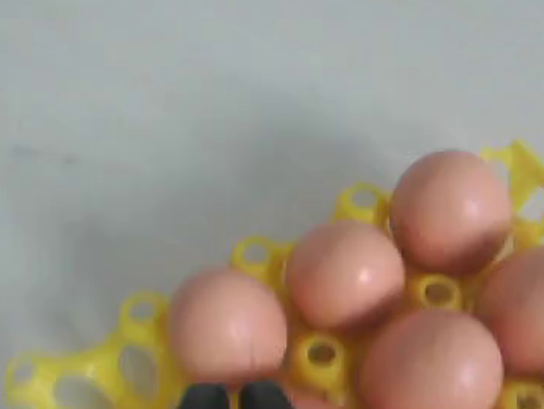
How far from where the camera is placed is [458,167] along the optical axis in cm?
26.5

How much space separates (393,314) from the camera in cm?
26.3

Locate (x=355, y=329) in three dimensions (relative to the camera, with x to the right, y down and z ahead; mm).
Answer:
(29, 43, 259)

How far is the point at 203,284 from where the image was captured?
248mm

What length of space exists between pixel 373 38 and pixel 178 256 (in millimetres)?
160

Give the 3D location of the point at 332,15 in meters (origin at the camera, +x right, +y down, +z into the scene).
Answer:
(0.032, -0.102, 0.413)

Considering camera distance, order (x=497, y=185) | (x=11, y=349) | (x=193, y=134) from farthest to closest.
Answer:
1. (x=193, y=134)
2. (x=11, y=349)
3. (x=497, y=185)

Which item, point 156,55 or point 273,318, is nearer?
point 273,318

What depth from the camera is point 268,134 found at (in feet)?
1.22

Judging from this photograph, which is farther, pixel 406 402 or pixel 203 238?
pixel 203 238

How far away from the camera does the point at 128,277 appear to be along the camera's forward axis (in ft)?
1.09

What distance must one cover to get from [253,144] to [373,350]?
0.496 feet

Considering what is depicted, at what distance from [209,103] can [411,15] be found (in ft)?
0.39

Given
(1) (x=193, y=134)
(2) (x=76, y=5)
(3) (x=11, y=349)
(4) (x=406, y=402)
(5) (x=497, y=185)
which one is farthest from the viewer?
(2) (x=76, y=5)

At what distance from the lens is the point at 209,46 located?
0.41m

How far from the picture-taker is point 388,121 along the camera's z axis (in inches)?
14.66

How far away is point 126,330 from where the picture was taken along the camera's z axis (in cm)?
27.5

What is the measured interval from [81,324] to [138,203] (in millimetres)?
65

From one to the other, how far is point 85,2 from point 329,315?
0.875 feet

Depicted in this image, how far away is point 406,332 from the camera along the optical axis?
9.32 inches

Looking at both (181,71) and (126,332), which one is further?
(181,71)

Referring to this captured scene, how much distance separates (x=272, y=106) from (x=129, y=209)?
3.55 inches

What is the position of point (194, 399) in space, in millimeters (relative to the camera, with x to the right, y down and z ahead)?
(-11, 28, 107)
